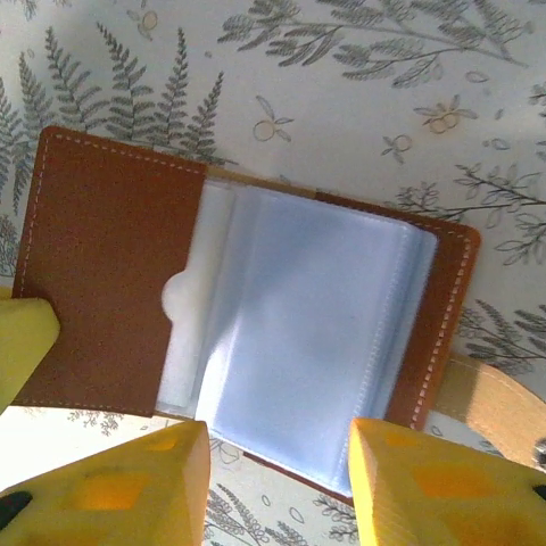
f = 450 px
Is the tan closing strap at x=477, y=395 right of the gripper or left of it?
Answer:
right
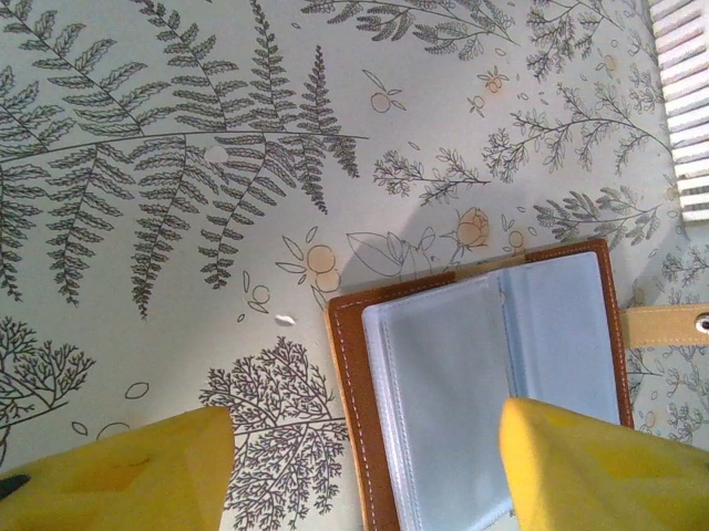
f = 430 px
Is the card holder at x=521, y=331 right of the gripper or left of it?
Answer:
right
